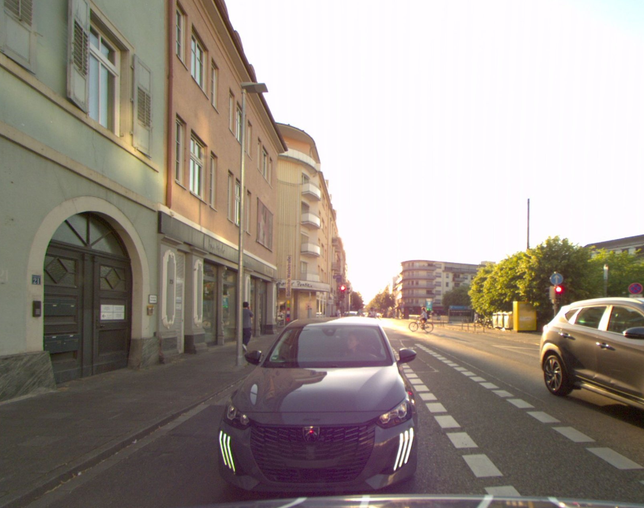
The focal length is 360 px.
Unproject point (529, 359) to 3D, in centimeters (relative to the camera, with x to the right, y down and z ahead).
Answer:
(707, 349, 1111)

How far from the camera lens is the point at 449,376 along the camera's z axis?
8.11 m

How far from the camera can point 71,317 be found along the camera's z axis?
7329 millimetres

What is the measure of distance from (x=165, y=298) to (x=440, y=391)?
7.15 meters

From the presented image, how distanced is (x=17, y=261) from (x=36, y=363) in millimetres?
1575

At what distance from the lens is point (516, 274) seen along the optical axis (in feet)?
93.6

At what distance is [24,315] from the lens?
6.10 metres

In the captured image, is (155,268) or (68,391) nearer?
(68,391)

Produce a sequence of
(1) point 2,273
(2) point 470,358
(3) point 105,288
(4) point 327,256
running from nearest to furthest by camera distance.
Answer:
1. (1) point 2,273
2. (3) point 105,288
3. (2) point 470,358
4. (4) point 327,256

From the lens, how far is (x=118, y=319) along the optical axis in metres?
8.61

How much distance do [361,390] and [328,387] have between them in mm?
314

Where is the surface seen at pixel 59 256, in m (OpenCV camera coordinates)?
(-4.57, 0.11, 7.16)

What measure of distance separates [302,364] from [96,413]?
3285mm

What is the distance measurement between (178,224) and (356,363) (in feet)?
25.9

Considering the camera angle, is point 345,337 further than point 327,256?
No

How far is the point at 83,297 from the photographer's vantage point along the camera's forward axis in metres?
7.68

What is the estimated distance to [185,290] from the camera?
37.1 feet

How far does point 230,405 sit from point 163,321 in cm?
724

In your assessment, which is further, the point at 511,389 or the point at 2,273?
the point at 511,389

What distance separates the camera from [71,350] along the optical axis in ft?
23.2

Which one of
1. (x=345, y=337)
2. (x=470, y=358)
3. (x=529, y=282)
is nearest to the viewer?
(x=345, y=337)

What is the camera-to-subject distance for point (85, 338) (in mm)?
7586

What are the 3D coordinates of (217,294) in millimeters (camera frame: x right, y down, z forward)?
(-3770, 1585, 14036)
